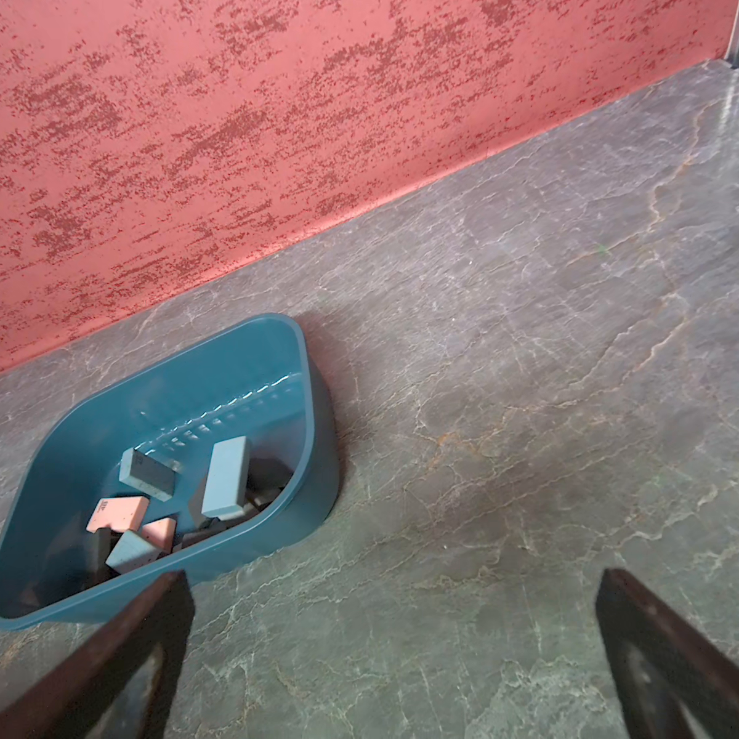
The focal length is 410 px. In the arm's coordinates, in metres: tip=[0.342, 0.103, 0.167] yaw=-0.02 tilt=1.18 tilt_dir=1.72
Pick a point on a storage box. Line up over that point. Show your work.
Storage box: at (256, 549)
Where the gripper would land: (508, 667)
Offset right in the picture ≈ -0.139 m
Offset up in the picture ≈ 0.056 m
Picture right, in the arm's axes = (cos(yaw), sin(yaw)) = (cos(-0.02), sin(-0.02)) = (1.000, -0.020)
Picture up, in the arm's axes = (-sin(yaw), cos(yaw)) = (0.020, 1.000)
Move = offset right × picture right + offset up × picture up = -0.139 × (1.000, -0.020) + 0.056 × (0.020, 1.000) = (-0.138, 0.059) m
Goal = tip + move = (0.342, 0.103) + (-0.138, 0.059) = (0.204, 0.162) m
Length of the move = √((-0.138)² + 0.059²) = 0.150 m
Lined up before the move (within 0.02 m)? 0.150 ≥ 0.02, so no
